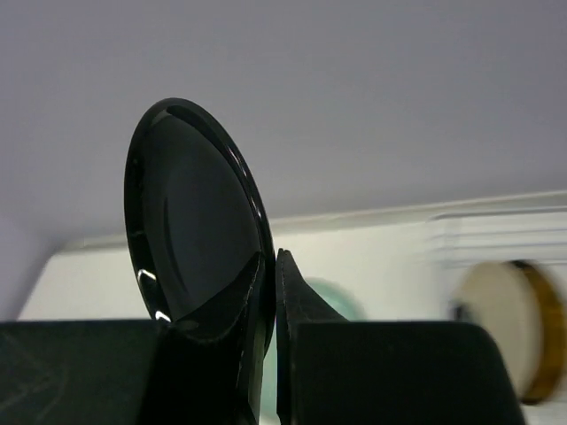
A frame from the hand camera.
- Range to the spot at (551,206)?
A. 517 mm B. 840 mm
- A. 517 mm
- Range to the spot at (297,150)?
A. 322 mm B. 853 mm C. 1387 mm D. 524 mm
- D. 524 mm
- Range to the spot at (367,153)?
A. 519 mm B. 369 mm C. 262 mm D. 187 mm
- A. 519 mm
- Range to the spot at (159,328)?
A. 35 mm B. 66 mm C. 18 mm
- A. 35 mm
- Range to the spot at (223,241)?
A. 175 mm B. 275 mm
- A. 175 mm
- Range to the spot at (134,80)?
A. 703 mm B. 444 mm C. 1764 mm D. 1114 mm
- B. 444 mm
